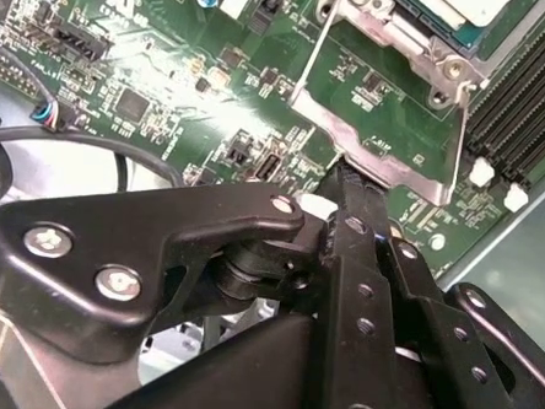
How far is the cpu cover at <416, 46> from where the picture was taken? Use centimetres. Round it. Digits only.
18
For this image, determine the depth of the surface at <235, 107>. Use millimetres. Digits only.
201
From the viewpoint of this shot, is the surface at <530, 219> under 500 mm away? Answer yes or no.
yes
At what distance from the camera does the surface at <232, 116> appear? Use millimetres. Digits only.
203
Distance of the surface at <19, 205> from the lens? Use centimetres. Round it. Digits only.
8
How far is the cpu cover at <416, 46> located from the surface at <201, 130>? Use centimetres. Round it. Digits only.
9
